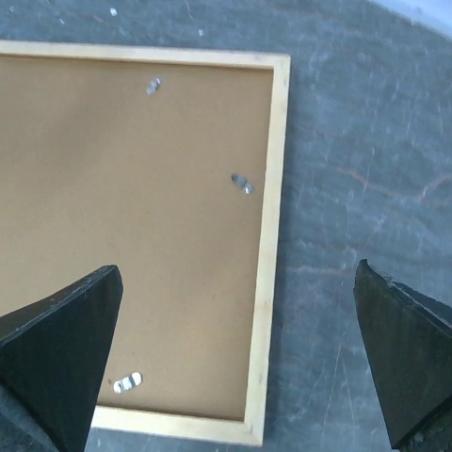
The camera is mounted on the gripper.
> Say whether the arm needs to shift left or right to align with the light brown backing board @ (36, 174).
left
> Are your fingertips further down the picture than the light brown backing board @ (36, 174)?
yes
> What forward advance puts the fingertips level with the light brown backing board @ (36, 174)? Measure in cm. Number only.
19.0
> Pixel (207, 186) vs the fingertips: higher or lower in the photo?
higher
